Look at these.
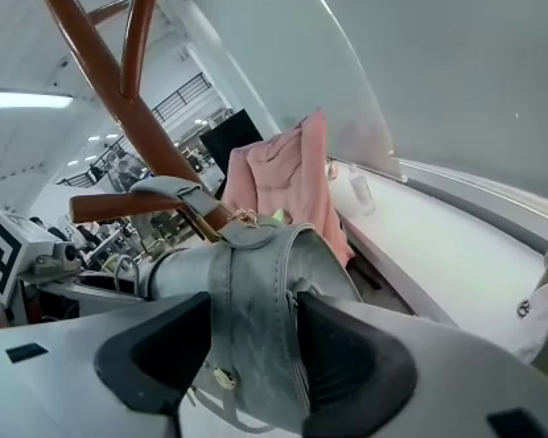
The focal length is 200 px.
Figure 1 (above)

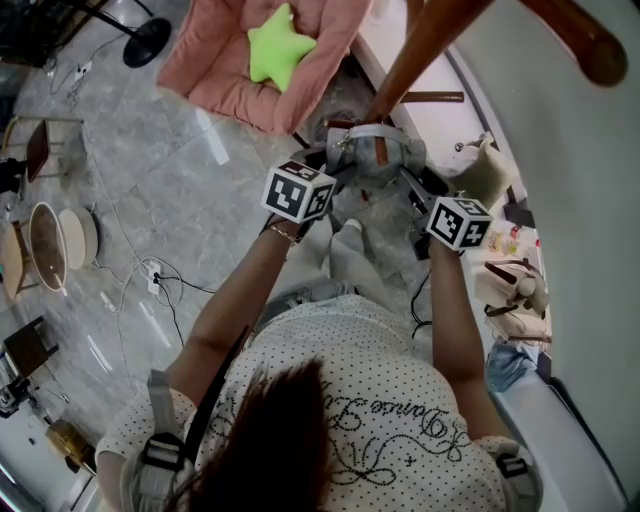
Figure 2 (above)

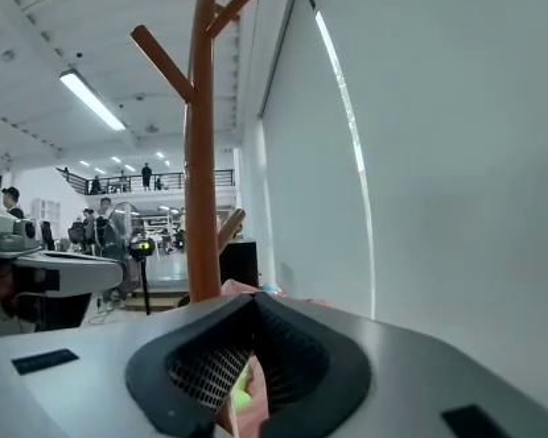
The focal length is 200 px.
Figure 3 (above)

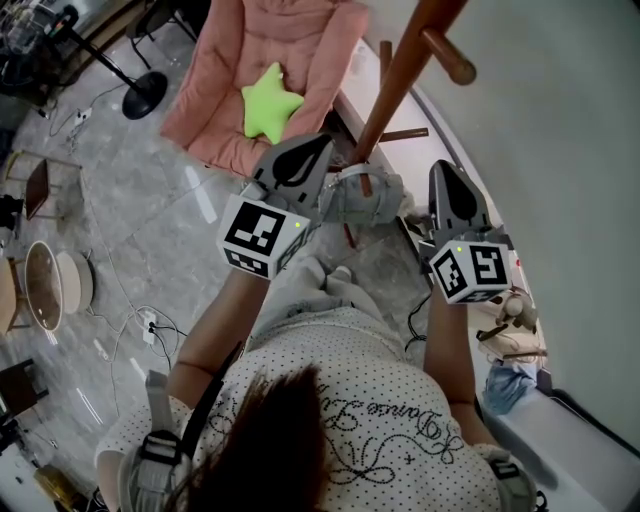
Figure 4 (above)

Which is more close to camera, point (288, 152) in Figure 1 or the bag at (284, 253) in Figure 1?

the bag at (284, 253) in Figure 1

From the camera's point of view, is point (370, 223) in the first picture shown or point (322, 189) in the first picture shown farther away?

point (370, 223) in the first picture shown

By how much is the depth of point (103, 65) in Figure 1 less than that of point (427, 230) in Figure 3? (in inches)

12.6 inches

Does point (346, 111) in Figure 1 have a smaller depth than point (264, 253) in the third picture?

yep

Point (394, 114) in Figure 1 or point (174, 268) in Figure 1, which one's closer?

point (174, 268) in Figure 1

